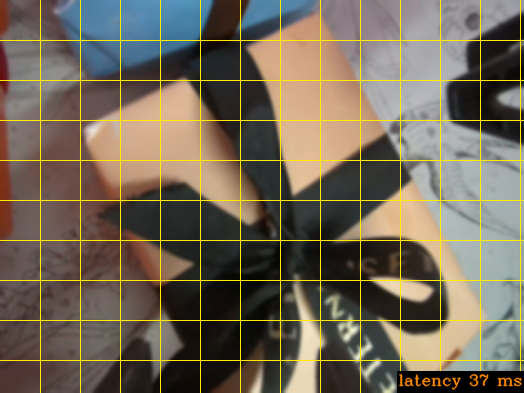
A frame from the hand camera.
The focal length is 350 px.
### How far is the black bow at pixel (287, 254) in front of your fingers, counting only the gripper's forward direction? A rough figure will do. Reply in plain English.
The gripper's remaining advance to be level with the black bow at pixel (287, 254) is 0.04 meters.

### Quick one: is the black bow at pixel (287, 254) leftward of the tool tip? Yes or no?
no

